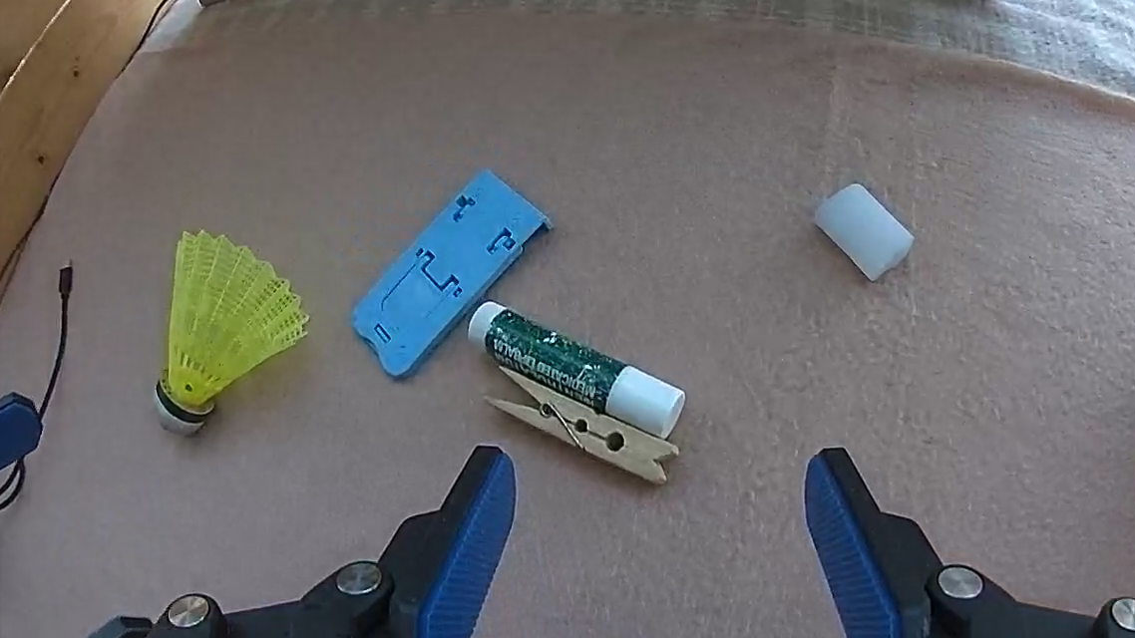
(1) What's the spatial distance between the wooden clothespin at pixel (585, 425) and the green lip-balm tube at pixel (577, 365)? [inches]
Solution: About 0.7 in
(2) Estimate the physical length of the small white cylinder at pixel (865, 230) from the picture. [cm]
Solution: About 3.1 cm
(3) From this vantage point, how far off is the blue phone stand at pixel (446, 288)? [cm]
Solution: About 20.5 cm
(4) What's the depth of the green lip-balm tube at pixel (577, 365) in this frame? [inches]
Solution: About 7.0 in
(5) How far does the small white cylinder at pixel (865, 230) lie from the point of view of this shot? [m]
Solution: About 0.188 m
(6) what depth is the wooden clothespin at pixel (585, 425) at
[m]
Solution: About 0.176 m
